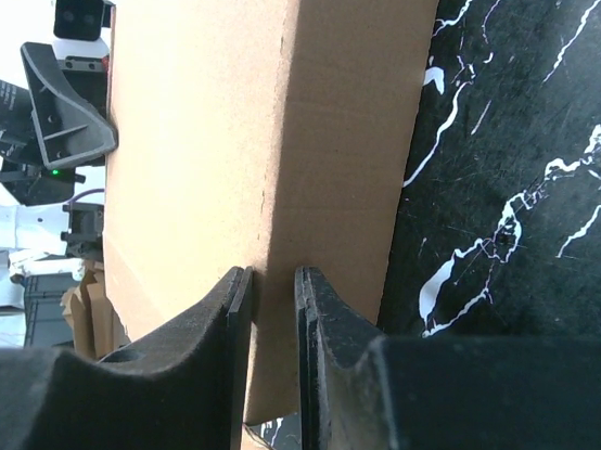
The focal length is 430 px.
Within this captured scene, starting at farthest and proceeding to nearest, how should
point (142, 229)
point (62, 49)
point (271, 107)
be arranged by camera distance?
point (62, 49) → point (142, 229) → point (271, 107)

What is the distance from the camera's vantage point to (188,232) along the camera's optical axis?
0.19 metres

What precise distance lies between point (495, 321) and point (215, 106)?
125 millimetres

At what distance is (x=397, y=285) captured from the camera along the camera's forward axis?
0.562 ft

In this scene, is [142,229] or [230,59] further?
[142,229]

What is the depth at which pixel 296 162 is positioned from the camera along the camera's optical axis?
131 millimetres

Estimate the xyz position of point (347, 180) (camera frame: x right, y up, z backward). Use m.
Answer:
(0.016, 0.015, -0.145)

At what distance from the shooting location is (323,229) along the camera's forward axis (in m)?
0.14

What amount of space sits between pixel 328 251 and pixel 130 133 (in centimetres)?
20.2

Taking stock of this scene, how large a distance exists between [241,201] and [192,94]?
7.0 centimetres

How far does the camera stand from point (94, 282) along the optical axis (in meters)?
1.02

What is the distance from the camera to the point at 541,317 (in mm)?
116

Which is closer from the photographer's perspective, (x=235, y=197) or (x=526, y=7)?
(x=526, y=7)

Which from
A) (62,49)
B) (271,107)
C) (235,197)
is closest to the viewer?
(271,107)

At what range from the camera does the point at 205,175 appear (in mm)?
175

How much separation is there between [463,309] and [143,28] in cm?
23.9

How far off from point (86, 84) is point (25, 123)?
0.07m

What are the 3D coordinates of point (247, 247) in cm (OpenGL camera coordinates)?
(-1.8, -0.8, -14.4)

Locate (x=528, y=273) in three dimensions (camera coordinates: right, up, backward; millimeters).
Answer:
(65, -14, -120)

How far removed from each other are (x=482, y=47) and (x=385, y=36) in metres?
0.03

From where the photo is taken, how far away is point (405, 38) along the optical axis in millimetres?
143

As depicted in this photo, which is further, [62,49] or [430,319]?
[62,49]

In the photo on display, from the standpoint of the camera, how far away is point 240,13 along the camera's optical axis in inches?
5.89
